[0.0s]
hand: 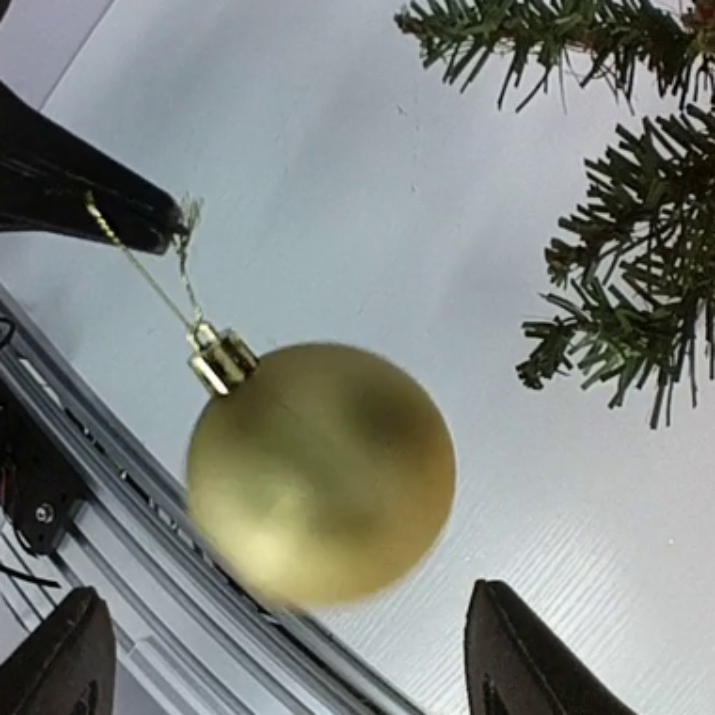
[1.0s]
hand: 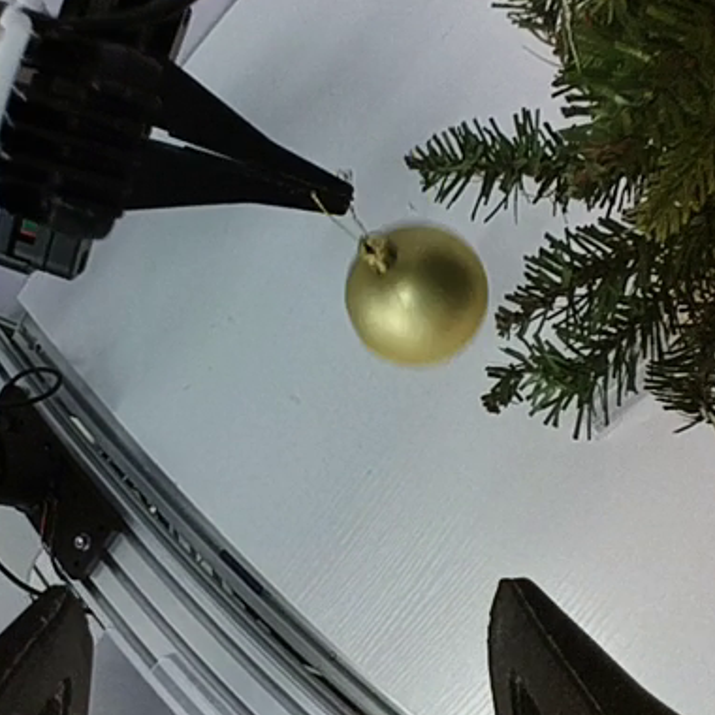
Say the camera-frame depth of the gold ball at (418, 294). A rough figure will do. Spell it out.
twenty-three centimetres
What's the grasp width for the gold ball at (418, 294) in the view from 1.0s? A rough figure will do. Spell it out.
five centimetres
